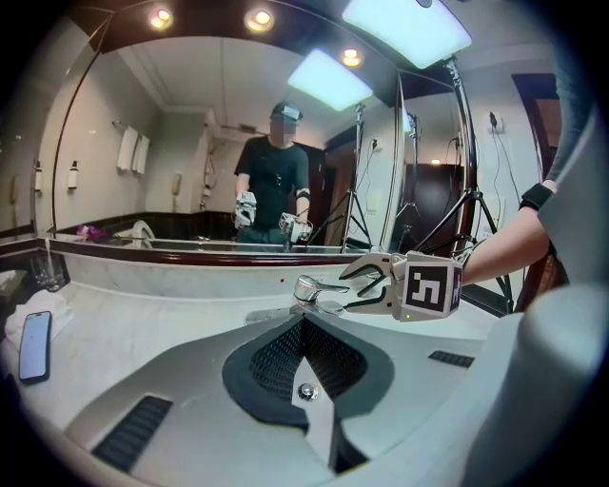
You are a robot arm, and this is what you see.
Operator: how far away is the spot at (262,125) from the camera in this shot
I need it in millimetres. A rough figure will do. Digits only.
Robot: 1567
Operator: How far is the faucet seen at (319,289) to the spot at (347,346) (millimetres)? A rough figure will do. Digits only.
Robot: 240
Operator: Estimate depth: the faucet seen at (319,289). I need it in millimetres. A rough figure will do. Digits only.
Robot: 298
